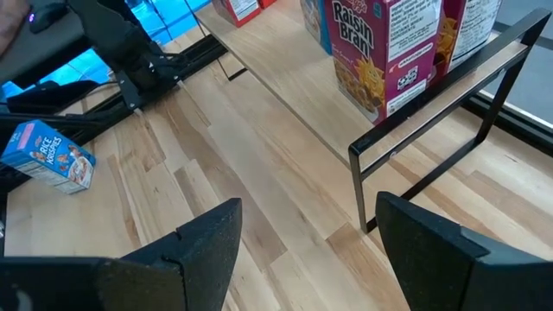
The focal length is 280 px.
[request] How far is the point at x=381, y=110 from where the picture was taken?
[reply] 0.216 meters.
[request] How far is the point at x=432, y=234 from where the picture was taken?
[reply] 0.070 meters.
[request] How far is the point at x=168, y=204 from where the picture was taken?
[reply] 0.445 meters.
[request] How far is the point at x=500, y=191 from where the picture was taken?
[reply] 0.325 meters.
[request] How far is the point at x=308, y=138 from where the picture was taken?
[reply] 0.446 meters.
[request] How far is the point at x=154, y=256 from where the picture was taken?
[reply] 0.060 meters.
